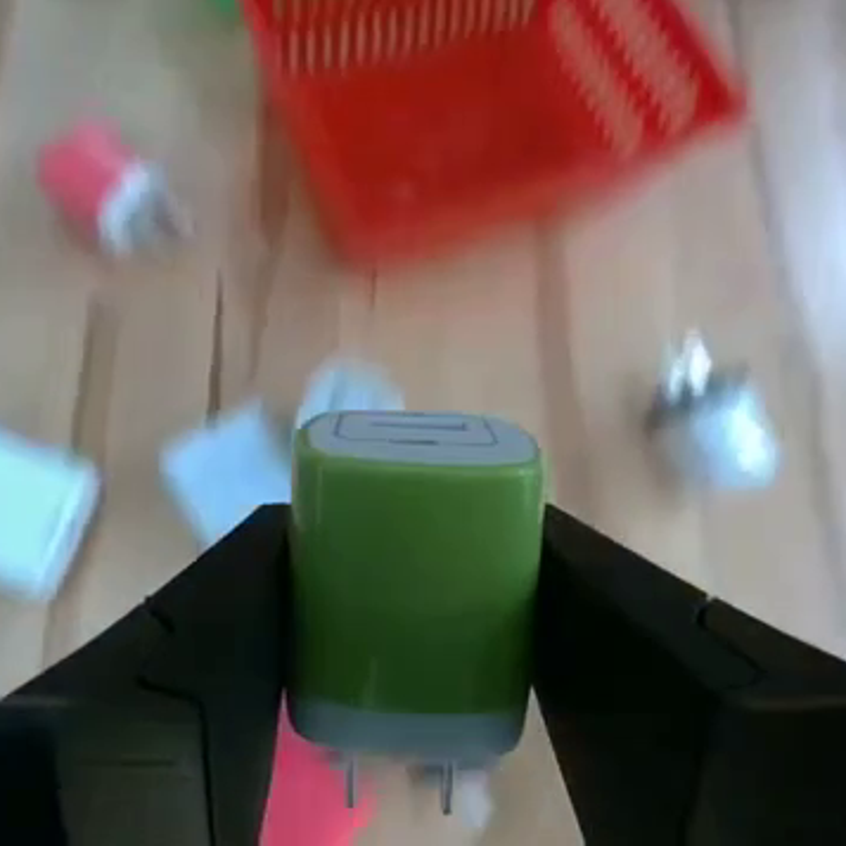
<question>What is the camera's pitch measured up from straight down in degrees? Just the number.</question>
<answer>20</answer>
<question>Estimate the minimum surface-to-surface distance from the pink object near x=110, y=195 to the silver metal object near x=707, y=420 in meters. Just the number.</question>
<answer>0.18</answer>
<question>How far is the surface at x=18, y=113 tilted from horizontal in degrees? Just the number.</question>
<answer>0</answer>
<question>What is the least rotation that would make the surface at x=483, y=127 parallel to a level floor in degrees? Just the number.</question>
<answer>0</answer>
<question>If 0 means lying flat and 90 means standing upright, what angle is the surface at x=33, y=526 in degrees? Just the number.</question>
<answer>2</answer>
